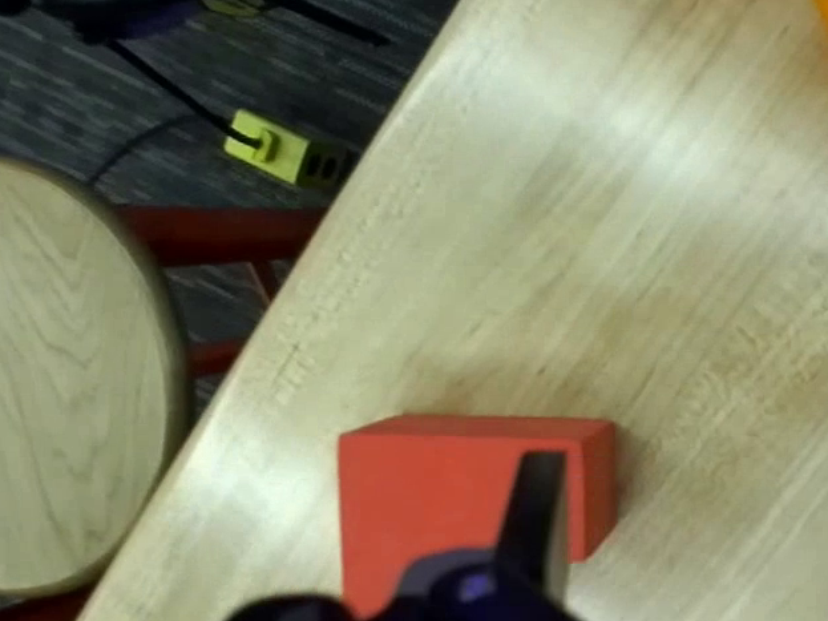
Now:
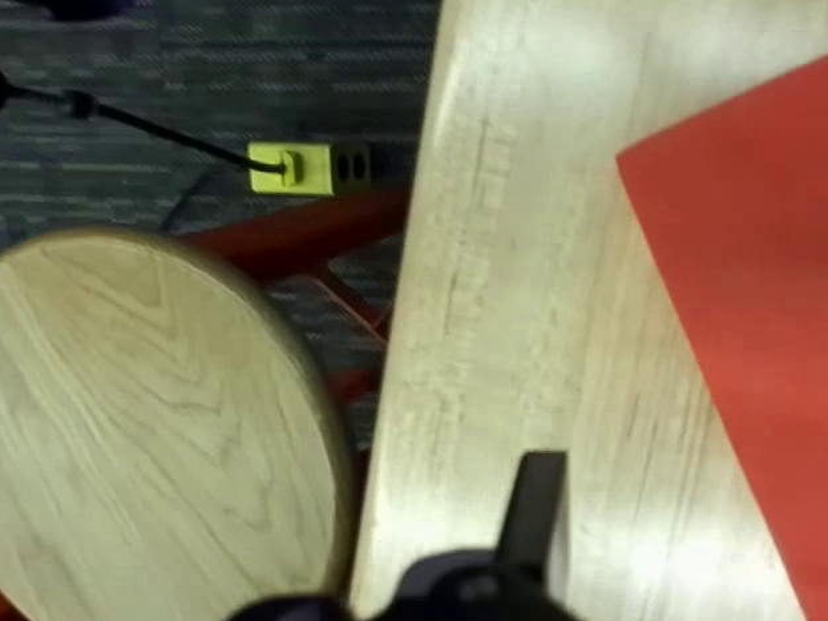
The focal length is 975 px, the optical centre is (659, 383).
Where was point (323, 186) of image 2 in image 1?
[288, 173]
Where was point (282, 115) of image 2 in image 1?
[282, 93]
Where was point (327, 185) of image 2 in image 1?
[292, 174]
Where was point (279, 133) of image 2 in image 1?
[272, 108]
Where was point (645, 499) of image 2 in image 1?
out of view
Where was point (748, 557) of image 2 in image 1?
out of view
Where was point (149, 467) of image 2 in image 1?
[5, 387]
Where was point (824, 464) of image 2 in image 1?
out of view
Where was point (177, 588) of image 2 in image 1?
out of view
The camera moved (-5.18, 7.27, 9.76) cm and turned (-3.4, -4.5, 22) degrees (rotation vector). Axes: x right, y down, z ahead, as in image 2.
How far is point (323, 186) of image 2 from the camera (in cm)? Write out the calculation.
Same point in image 1: (288, 173)
Lens distortion: small
With the camera's turn undone = (288, 173) rotated by (3.4, 4.5, -22) degrees = (308, 258)
Parallax in y = 258 - 186 = 72 px
Pixels from centre = 258 - 383 = -125 px
Depth = (focal length * move down - pixels from centre * move ahead) / parallax = (975 * 7.27 - (-125) * 9.76) / 72 = (7088.25 - (-1220)) / 72 = 8308.25 / 72 = 115.4 cm
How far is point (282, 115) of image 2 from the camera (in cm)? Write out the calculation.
Same point in image 1: (282, 93)
Lens distortion: small
With the camera's turn undone = (282, 93) rotated by (3.4, 4.5, -22) degrees = (271, 187)
Parallax in y = 187 - 115 = 72 px
Pixels from centre = 187 - 383 = -196 px
Depth = (focal length * move down - pixels from centre * move ahead) / parallax = (975 * 7.27 - (-196) * 9.76) / 72 = (7088.25 - (-1912.96)) / 72 = 9001.21 / 72 = 125.0 cm
